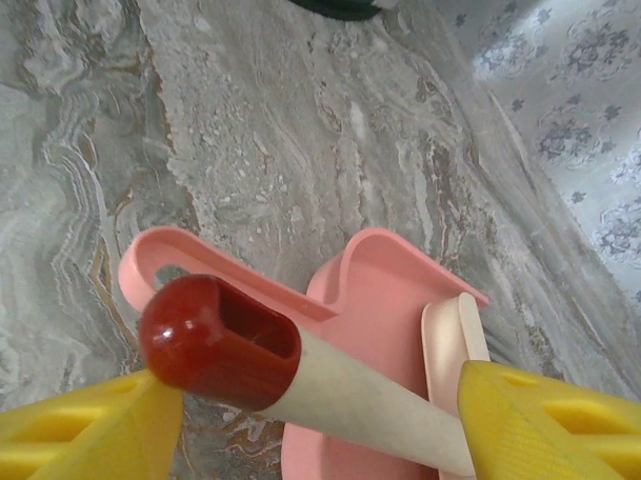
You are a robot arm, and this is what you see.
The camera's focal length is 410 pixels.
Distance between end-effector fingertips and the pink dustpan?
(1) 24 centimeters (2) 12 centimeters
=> 2
